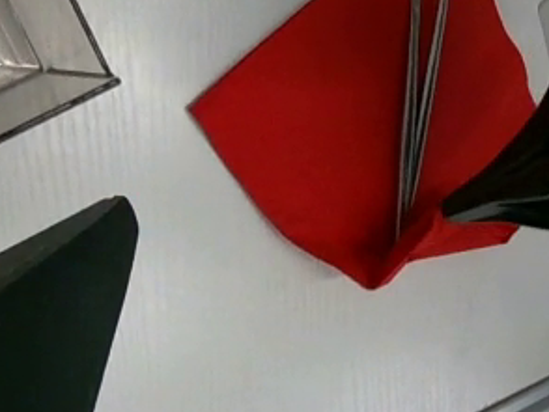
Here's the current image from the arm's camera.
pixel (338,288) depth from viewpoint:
39.4 centimetres
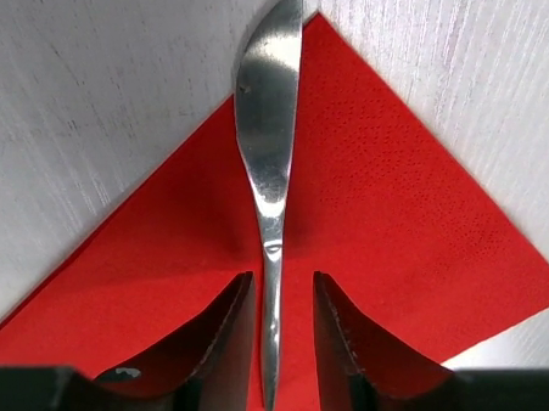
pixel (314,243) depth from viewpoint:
16.1 centimetres
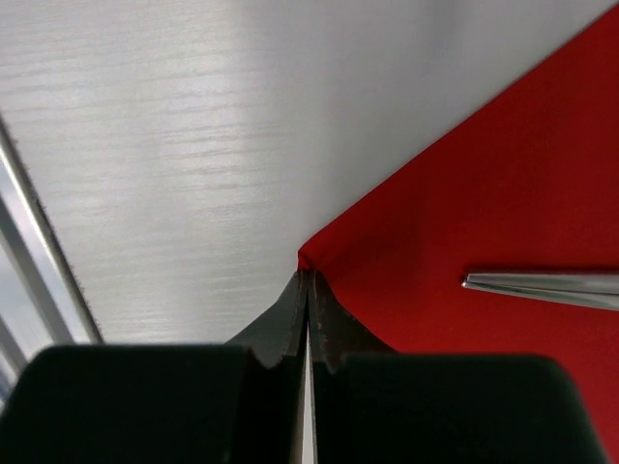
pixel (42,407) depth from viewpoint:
3.1 centimetres
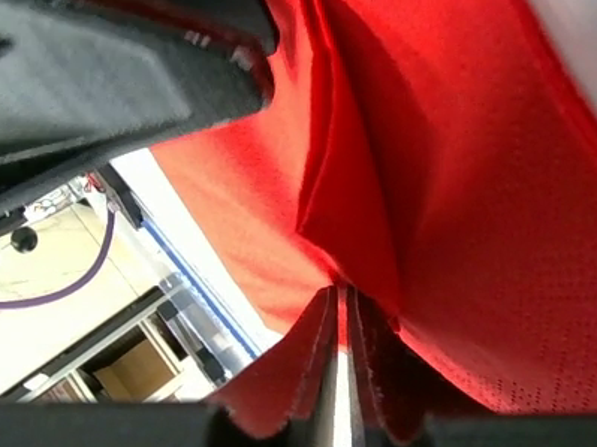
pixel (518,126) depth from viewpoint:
6.9 centimetres
